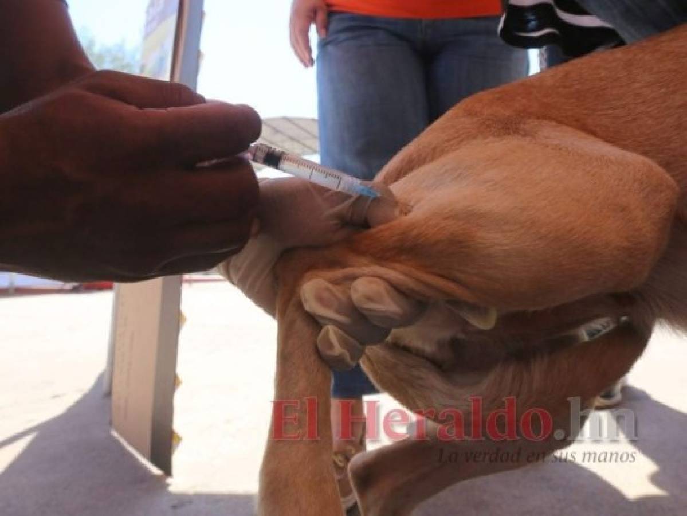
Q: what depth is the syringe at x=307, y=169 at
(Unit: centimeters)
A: 46.4 centimeters or so.
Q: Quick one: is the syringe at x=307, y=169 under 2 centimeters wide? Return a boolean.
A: true
